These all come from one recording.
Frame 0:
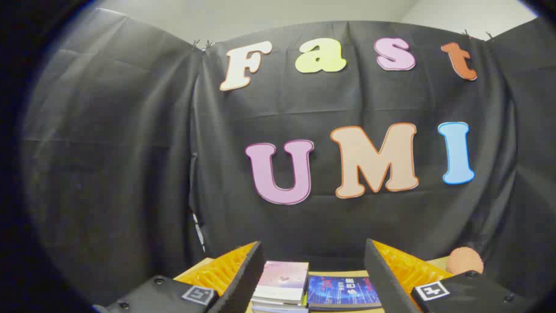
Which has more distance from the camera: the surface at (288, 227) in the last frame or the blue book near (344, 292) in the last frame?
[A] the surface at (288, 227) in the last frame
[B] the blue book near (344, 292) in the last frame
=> [A]
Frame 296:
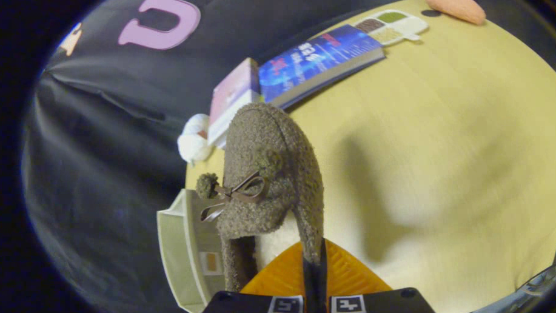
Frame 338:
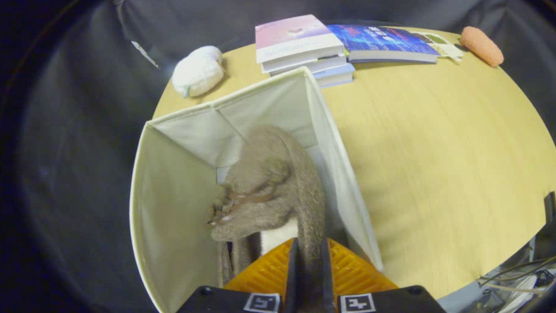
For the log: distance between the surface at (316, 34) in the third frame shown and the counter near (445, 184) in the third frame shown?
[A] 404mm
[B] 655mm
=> [A]
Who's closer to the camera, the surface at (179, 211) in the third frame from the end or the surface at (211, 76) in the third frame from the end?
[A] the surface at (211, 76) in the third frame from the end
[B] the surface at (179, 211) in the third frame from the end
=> [B]
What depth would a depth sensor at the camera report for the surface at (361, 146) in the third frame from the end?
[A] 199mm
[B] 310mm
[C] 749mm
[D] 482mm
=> [C]
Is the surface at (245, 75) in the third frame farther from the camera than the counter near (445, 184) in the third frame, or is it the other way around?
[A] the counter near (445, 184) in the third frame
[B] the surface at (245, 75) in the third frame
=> [B]
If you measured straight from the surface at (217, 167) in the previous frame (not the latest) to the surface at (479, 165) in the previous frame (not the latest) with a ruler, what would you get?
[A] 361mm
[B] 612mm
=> [B]
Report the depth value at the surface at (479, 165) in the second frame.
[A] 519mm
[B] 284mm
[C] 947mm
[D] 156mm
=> [D]
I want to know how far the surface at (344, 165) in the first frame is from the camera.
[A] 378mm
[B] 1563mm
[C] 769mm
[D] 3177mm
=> [C]
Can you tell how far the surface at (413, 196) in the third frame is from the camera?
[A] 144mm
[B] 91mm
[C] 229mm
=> [C]
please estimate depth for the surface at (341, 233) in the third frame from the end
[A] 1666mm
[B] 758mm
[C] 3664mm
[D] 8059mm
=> [B]
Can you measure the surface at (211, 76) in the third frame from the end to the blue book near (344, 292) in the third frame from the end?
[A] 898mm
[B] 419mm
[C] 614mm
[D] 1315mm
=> [D]
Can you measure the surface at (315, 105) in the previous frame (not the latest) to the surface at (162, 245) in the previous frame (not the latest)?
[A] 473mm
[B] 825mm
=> [A]
